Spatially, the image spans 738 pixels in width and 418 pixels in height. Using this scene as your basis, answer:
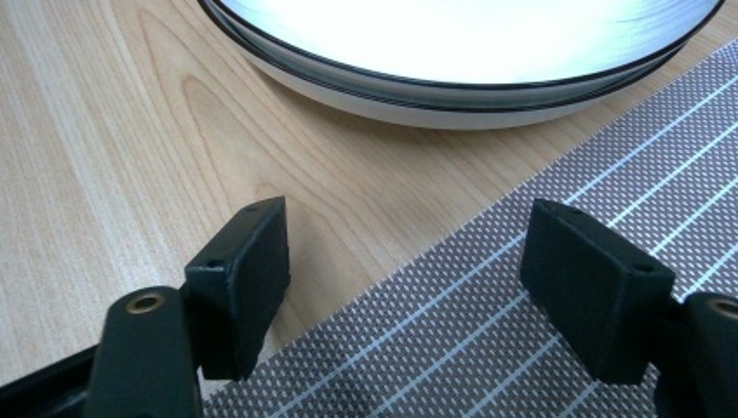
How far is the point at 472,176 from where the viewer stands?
4.76 inches

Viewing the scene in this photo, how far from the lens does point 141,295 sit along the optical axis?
0.064 metres

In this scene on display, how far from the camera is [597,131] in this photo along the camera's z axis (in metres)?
0.131

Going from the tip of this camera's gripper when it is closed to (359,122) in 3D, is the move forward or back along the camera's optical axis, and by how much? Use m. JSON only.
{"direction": "forward", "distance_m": 0.019}

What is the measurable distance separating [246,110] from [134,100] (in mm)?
42

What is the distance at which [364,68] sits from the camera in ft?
0.289

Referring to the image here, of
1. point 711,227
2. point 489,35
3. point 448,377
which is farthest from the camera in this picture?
point 489,35

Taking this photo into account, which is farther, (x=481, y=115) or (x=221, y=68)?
(x=221, y=68)

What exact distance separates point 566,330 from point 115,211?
12.5 centimetres

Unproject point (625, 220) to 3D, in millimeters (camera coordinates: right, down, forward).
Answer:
(78, 4, 113)

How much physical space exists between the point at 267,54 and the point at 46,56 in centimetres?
11.2

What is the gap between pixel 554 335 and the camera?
9.7 cm

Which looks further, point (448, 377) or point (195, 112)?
point (195, 112)

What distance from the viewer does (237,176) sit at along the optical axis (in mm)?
121

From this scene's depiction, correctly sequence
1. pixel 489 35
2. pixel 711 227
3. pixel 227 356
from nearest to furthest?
pixel 227 356
pixel 711 227
pixel 489 35

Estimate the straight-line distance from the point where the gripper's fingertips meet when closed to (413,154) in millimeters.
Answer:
28

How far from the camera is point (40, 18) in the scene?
6.27 inches

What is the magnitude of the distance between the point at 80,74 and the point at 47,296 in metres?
0.089

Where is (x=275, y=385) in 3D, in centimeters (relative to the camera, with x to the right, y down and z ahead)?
(-2.2, 4.3, 9.1)

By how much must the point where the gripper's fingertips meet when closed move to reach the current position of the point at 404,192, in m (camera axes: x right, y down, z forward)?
(0.002, -0.011, 0.006)

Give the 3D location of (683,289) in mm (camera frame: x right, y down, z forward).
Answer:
(86, 22, 103)

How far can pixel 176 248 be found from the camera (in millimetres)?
109

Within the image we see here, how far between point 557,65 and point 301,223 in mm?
100

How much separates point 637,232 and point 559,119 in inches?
1.82

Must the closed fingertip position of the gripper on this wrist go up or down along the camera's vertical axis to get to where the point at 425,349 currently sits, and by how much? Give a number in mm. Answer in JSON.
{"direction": "down", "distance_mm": 29}

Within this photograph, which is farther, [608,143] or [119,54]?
[119,54]

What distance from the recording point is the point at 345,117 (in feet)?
0.436
